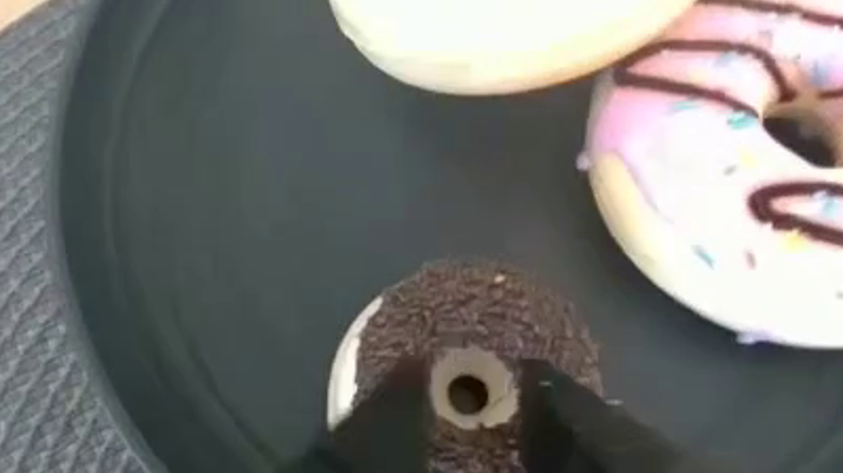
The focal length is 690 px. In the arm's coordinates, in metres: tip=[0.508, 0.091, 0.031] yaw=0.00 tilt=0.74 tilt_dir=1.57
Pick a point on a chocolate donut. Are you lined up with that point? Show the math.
Chocolate donut: pixel (467, 391)
Going straight down, the gripper lands at: (469, 413)
Offset right in the picture: about -0.001 m
Offset up in the picture: about 0.003 m
Picture right, in the arm's axes = (cos(yaw), sin(yaw)) = (cos(0.00), sin(0.00)) = (1.000, 0.000)
Picture up, in the arm's axes = (-sin(yaw), cos(yaw)) = (0.000, 1.000)
Move = offset right * picture right + offset up * picture up = -0.001 * (1.000, 0.000) + 0.003 * (0.000, 1.000) = (-0.001, 0.003) m
New position = tip + move = (0.508, 0.091) + (-0.001, 0.003) = (0.507, 0.094) m
Length of the move = sqrt((-0.001)^2 + 0.003^2) = 0.003 m
Lined up (within 0.02 m)? 0.003 < 0.02, so yes
